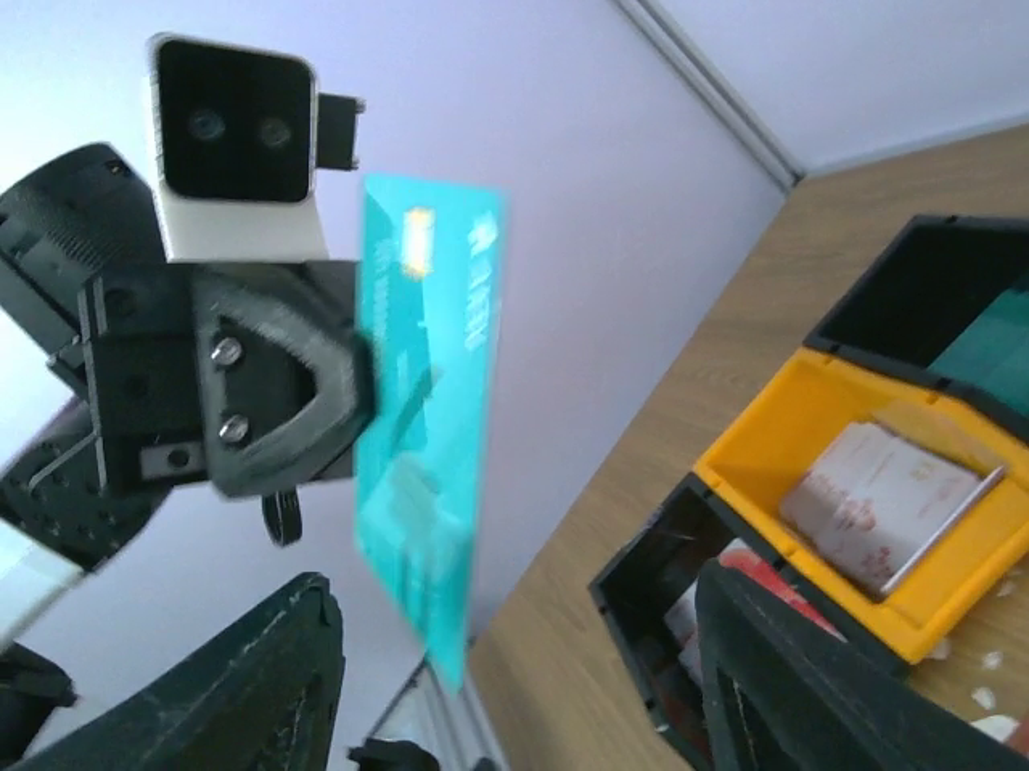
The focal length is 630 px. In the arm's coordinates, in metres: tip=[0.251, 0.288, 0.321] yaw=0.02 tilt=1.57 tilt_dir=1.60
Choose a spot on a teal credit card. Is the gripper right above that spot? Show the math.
Teal credit card: pixel (434, 233)
Going straight down, the gripper lands: below the picture
Error right in the picture ~ 0.029 m
Error up in the picture ~ 0.025 m
Picture right, in the arm's axes = (cos(yaw), sin(yaw)) = (cos(0.02), sin(0.02)) = (1.000, 0.020)
Picture up, in the arm's axes = (-sin(yaw), cos(yaw)) = (-0.020, 1.000)
Move = error right * picture right + error up * picture up = 0.029 * (1.000, 0.020) + 0.025 * (-0.020, 1.000) = (0.029, 0.026) m
Goal = tip + move = (0.251, 0.288) + (0.029, 0.026) = (0.280, 0.314) m
Distance to move = sqrt(0.029**2 + 0.026**2) = 0.039 m
Lined up (within 0.02 m)? 0.039 >= 0.02, so no
